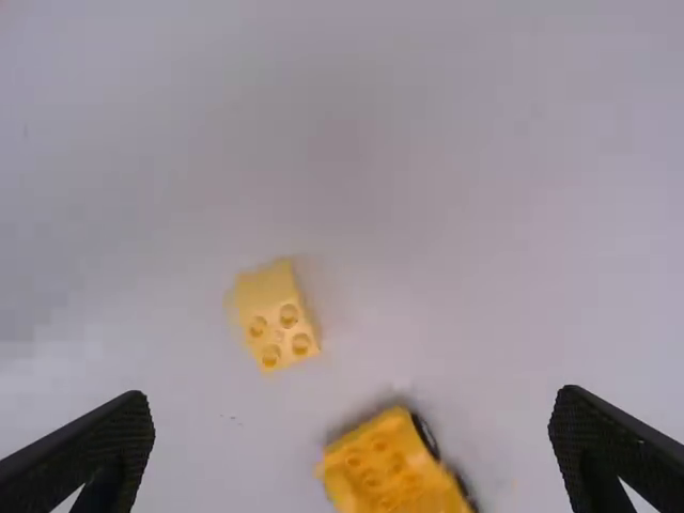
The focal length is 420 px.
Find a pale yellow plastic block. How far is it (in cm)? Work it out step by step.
Pixel: (271, 314)
Edge pixels: (254, 272), (289, 363)
Size in the image = √((289 - 254)² + (363 - 272)²) = 97 px
True size ≈ 5.0 cm
Depth = focal length · true size / size in the image = 420 · 5.0 / 97 = 21.6 cm
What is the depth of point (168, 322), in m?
0.222
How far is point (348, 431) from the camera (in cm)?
23.8
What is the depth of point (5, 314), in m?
0.218
